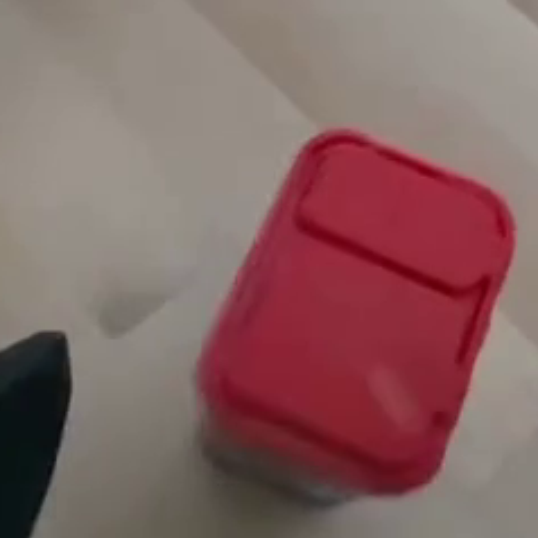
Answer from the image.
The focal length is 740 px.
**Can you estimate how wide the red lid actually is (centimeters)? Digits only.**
4.7

